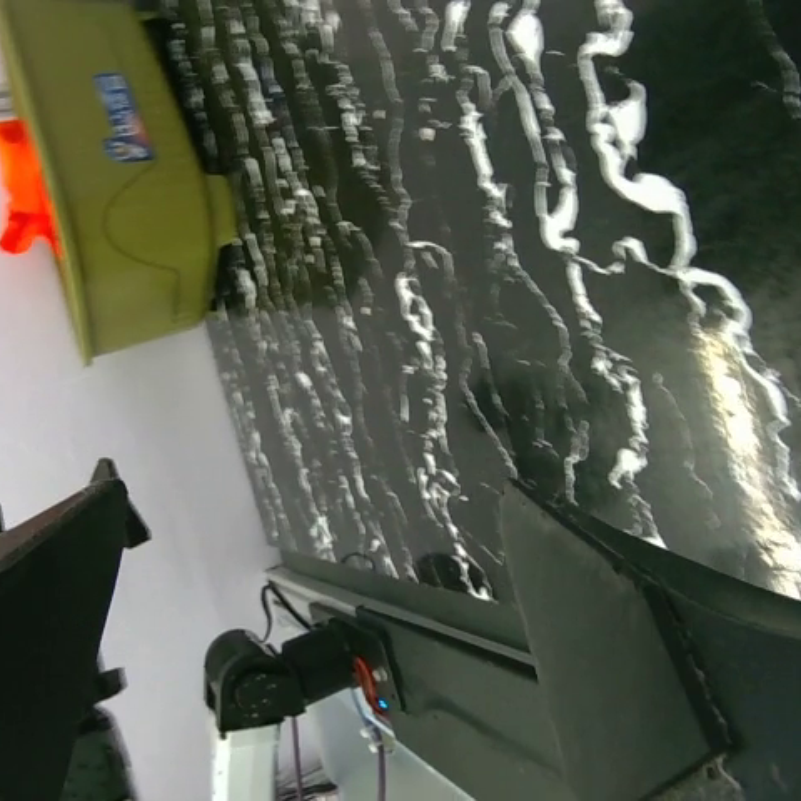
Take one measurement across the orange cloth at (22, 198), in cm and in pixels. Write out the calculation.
Real size ≈ 15.0 cm
Endpoints: (11, 121), (29, 247)
Size in the image = √((29 - 11)² + (247 - 121)²) = 127 px
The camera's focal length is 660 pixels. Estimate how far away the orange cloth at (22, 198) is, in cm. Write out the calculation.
Distance from the camera = focal length × real size / size in the image = 660 × 15.0 / 127 = 78.0 cm
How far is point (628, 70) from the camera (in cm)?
22.0
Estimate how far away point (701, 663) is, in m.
0.072
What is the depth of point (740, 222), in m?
0.199
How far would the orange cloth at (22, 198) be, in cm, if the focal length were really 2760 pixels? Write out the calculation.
Distance from the camera = focal length × real size / size in the image = 2760 × 15.0 / 127 = 326.0 cm
